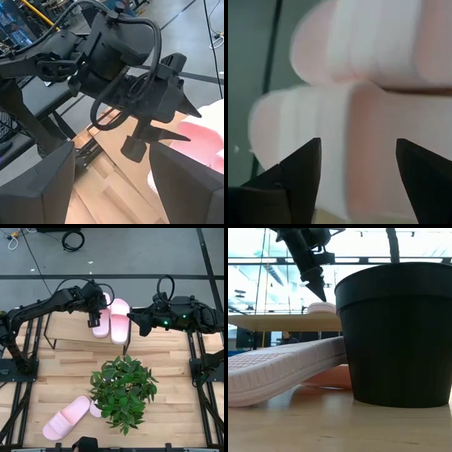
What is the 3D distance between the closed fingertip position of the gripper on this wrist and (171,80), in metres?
0.18

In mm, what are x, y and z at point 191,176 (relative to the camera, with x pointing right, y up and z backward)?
(27, -22, -72)

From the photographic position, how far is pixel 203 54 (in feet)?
7.85

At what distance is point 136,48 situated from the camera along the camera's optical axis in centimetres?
22.6

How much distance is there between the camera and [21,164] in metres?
2.36

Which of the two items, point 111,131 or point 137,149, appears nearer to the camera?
point 137,149

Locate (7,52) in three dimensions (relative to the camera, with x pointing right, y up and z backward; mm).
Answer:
(-192, 110, -355)

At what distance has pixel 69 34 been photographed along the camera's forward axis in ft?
0.97

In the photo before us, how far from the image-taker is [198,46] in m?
2.56

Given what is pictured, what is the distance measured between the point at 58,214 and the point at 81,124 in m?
2.46

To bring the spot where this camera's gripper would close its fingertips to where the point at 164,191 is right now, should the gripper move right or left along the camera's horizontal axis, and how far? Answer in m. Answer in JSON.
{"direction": "right", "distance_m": 0.021}

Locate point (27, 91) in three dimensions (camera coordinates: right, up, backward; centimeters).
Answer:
(-50.4, 12.4, -115.9)

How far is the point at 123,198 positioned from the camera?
0.57 meters

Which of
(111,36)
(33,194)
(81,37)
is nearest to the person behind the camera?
(33,194)

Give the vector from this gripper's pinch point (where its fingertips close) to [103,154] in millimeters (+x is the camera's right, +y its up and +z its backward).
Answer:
(-35, -132, -615)

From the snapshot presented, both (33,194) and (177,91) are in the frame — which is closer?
(33,194)

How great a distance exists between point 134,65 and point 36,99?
0.86 meters

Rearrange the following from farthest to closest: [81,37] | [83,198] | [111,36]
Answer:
1. [83,198]
2. [81,37]
3. [111,36]

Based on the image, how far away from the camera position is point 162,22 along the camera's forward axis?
360.7cm

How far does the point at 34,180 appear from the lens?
0.06 metres

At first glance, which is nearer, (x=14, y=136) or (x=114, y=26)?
(x=114, y=26)

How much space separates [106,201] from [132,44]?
489mm

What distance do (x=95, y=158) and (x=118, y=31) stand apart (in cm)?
56.3

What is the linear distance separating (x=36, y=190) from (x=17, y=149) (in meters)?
0.96

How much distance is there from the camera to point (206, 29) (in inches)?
108.26

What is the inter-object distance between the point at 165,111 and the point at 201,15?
3396 mm

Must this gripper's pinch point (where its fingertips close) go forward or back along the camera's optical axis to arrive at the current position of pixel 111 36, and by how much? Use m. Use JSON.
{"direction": "forward", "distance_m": 0.115}
